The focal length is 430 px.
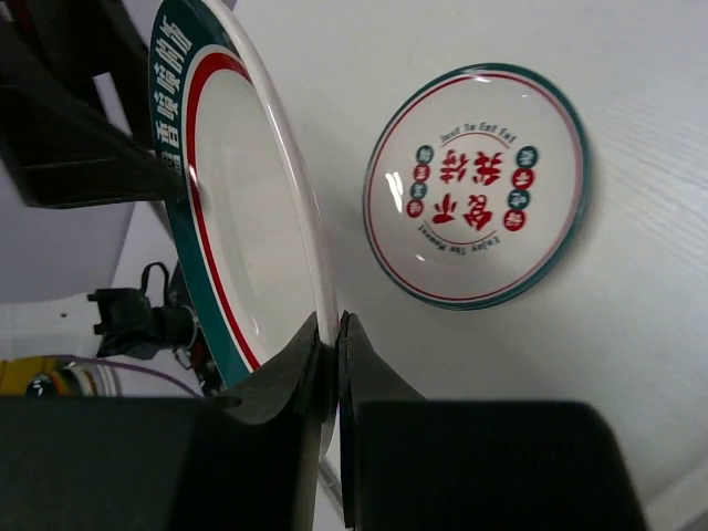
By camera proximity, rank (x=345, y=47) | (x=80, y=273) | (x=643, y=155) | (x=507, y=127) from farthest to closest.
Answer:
1. (x=80, y=273)
2. (x=345, y=47)
3. (x=507, y=127)
4. (x=643, y=155)

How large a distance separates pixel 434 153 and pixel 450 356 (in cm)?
17.8

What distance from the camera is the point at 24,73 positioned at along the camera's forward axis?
201mm

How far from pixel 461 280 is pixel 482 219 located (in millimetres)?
52

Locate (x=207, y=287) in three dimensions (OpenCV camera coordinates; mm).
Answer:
(-90, 9, 266)

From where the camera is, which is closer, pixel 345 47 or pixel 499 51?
pixel 499 51

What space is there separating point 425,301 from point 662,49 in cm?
24.4

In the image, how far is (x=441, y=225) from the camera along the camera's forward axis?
371 millimetres

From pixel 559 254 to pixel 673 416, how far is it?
0.406 feet

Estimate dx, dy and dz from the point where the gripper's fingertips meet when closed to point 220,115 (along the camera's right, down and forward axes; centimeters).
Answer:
(-5.6, -8.9, 5.1)

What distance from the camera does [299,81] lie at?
0.54 metres

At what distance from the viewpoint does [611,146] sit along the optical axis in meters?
0.31

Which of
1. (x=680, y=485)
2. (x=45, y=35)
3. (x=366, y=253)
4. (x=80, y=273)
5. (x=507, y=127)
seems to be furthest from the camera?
(x=80, y=273)

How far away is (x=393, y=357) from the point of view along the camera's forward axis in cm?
41.8

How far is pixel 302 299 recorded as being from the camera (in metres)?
0.20

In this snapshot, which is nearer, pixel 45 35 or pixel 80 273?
pixel 45 35

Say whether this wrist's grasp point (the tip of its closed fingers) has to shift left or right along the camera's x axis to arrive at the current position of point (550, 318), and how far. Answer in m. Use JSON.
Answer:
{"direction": "right", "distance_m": 0.155}

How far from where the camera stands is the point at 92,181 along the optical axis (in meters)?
0.23

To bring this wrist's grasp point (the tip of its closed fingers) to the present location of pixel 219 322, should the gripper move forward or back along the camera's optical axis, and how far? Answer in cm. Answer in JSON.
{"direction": "forward", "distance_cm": 11.4}

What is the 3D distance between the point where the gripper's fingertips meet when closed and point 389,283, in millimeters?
280

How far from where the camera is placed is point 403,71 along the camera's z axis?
0.43 metres

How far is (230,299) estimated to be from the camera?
10.12 inches

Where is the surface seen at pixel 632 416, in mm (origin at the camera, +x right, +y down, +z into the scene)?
(187, 97, 288)

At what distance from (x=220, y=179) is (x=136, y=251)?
0.67 m

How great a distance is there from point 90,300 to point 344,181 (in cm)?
34.4

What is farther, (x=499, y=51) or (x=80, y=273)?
(x=80, y=273)

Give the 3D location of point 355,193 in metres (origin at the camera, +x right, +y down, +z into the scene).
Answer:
(0.001, -0.085, 0.464)
